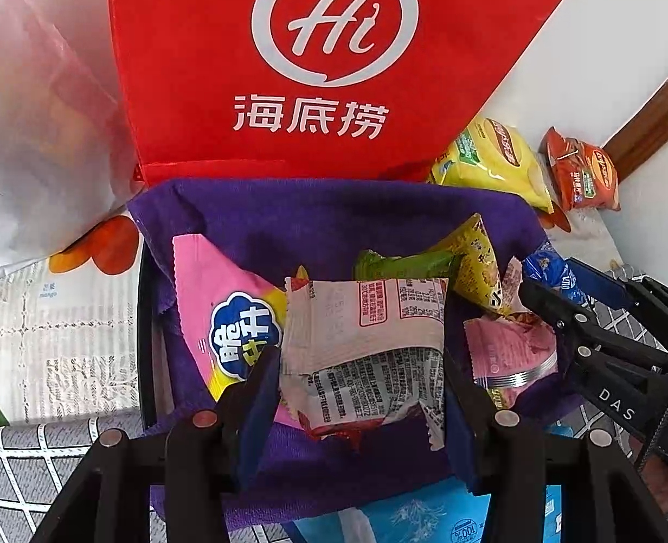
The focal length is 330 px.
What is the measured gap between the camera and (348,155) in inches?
8.66

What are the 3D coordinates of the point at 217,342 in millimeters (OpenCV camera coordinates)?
(-52, 32, 140)

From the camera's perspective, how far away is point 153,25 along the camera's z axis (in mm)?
106

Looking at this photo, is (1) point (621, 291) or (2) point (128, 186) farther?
(2) point (128, 186)

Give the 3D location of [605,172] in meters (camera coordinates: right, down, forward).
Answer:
(0.430, -0.159, 0.382)

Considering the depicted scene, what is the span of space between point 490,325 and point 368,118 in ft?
0.499

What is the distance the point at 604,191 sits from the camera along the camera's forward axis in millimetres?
381

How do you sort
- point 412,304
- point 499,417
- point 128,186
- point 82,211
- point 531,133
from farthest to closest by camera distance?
point 531,133, point 128,186, point 82,211, point 412,304, point 499,417

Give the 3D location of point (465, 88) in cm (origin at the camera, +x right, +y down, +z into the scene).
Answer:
(8.1, -11.5, 17.4)

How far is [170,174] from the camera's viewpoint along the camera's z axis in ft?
0.654

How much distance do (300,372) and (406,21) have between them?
0.168m

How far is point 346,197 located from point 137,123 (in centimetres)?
15.6

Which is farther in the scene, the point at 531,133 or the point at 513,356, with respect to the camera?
the point at 531,133

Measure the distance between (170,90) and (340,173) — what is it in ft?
0.434

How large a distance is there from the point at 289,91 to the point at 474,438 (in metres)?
0.181

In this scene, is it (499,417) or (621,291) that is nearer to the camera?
(499,417)

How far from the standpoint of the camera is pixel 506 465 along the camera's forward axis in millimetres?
55

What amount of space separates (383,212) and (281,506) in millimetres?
216

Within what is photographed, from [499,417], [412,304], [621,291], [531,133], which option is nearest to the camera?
[499,417]

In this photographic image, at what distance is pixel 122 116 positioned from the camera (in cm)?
19.1

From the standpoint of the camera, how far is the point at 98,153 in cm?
17.3

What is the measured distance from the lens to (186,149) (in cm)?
18.7

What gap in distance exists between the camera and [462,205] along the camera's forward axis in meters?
0.274
